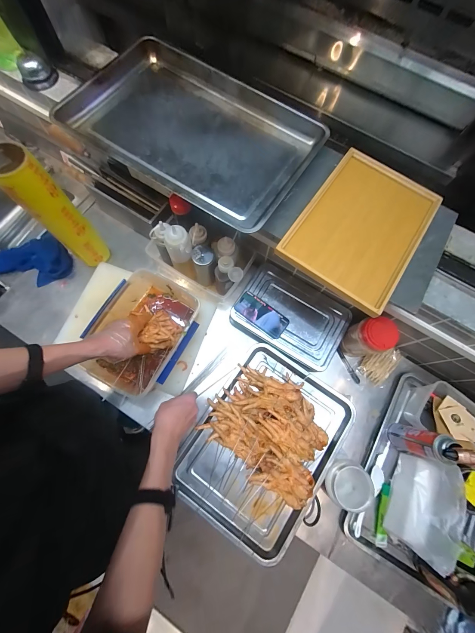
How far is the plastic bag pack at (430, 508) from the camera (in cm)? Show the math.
Opposite edges: (456, 466), (435, 571)
Actual span ≈ 25.8 cm
Span in the image = √((456 − 435)² + (571 − 466)²) = 107 px
Focal length ≈ 250 px
Distance = focal length × actual span / span in the image = 250 × 25.8 / 107 = 60.3 cm
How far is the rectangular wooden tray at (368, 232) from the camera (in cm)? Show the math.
Opposite edges: (392, 170), (326, 287)
Actual span ≈ 31.4 cm
Span in the image = √((392 − 326)² + (287 − 170)²) = 134 px
Distance = focal length × actual span / span in the image = 250 × 31.4 / 134 = 58.6 cm
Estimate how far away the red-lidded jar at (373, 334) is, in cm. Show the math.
Opposite edges: (340, 343), (399, 332)
Actual span ≈ 16.7 cm
Span in the image = √((399 − 340)² + (343 − 332)²) = 60 px
Distance = focal length × actual span / span in the image = 250 × 16.7 / 60 = 69.6 cm
